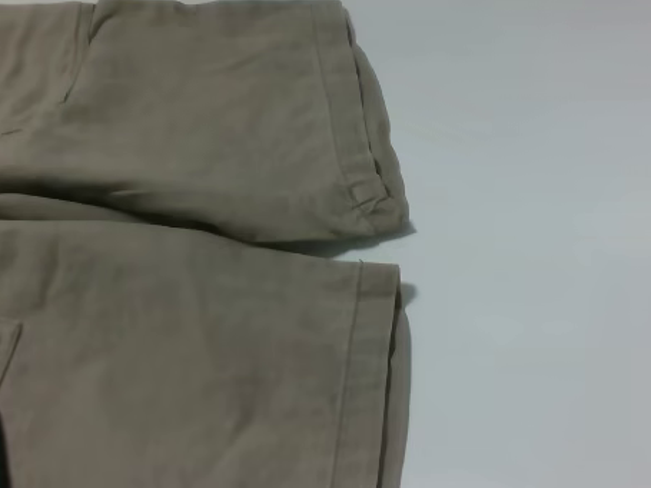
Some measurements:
the depth at point <585, 136>? It's roughly 55 centimeters from the lens.
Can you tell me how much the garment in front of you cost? No, I can't tell what it cost just by looking at it.
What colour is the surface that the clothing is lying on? It's white, with a slightly bluish-grey tint.
Please tell me the depth of point <22, 266> as seen from the camera. Somewhere near 46 centimeters.
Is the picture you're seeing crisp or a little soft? It's a little soft, with the fine fabric detail smoothed over.
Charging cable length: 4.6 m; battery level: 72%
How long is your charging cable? 4.6 m
